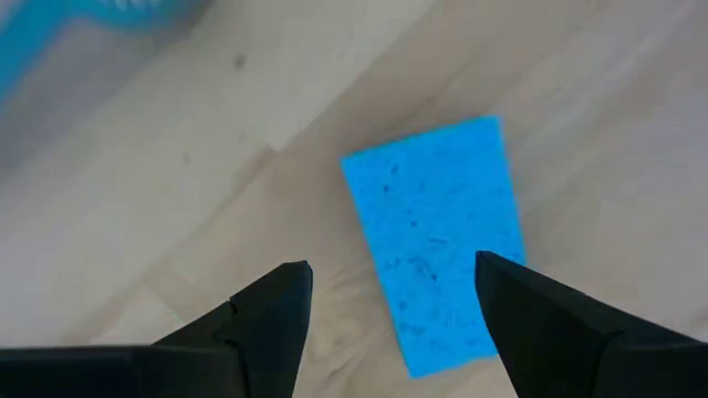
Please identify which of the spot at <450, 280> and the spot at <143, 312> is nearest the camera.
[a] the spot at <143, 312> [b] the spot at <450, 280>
[b] the spot at <450, 280>
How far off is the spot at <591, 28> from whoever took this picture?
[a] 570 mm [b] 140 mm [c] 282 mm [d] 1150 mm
[b] 140 mm
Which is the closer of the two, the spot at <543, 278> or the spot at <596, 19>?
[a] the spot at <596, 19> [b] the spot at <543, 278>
[b] the spot at <543, 278>
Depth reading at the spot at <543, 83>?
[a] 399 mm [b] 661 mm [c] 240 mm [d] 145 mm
[d] 145 mm
